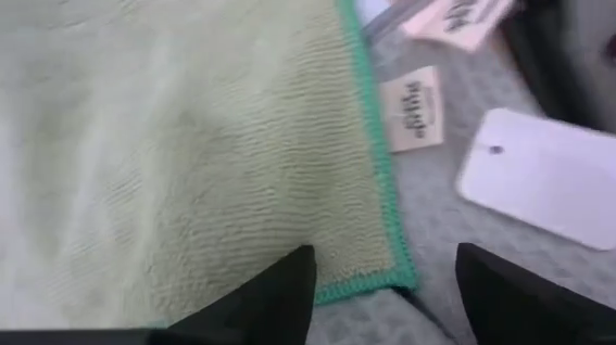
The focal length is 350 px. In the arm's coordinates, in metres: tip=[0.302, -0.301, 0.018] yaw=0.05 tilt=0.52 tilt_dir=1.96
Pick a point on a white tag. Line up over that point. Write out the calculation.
White tag: pixel (436, 22)
Where the gripper would land: (385, 259)
Offset right in the image ≈ 0.020 m
Offset up in the image ≈ 0.087 m
Image right, in the arm's axes = (cos(yaw), sin(yaw)) = (cos(0.05), sin(0.05)) = (0.999, 0.050)
Image up, in the arm's axes = (-sin(yaw), cos(yaw)) = (-0.050, 0.999)
Move = offset right × image right + offset up × image up = 0.020 × (0.999, 0.050) + 0.087 × (-0.050, 0.999) = (0.016, 0.088) m
New position = tip + move = (0.302, -0.301) + (0.016, 0.088) = (0.318, -0.213) m
Distance to move = √(0.016² + 0.088²) = 0.089 m
Lined up already (within 0.02 m)? 0.089 ≥ 0.02, so no
